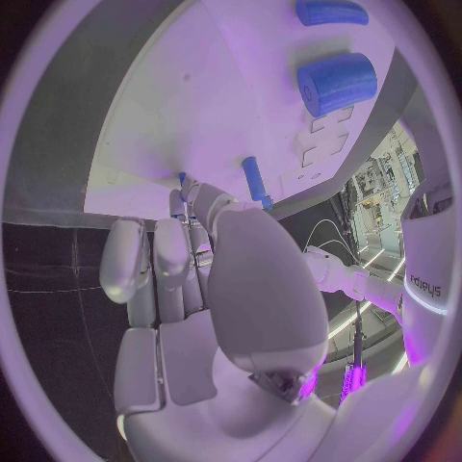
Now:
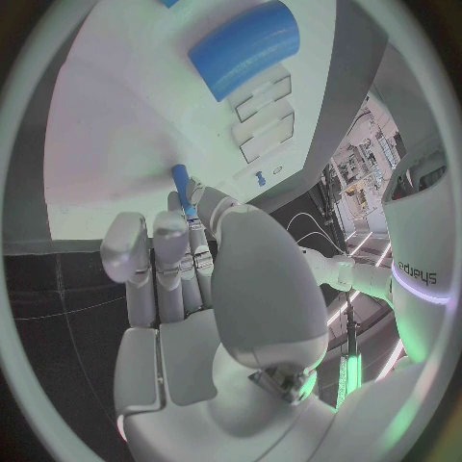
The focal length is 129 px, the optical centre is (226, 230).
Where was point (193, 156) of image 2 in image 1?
[262, 151]
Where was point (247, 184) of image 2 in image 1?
[289, 184]
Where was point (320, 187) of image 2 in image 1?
[341, 196]
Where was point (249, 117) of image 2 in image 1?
[317, 131]
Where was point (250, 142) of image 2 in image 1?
[312, 151]
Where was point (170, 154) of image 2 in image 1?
[246, 144]
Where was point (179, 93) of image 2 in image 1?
[277, 94]
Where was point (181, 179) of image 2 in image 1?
[255, 170]
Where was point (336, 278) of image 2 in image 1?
[351, 287]
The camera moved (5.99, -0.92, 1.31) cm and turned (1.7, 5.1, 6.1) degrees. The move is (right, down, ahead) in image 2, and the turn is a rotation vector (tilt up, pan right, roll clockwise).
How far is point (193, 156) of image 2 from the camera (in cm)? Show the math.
Same point in image 1: (262, 151)
Lens distortion: too large to triangulate
Depth ≈ 13.6 cm
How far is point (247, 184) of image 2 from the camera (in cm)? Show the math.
Same point in image 1: (289, 184)
Lens distortion: too large to triangulate
Depth ≈ 25.6 cm
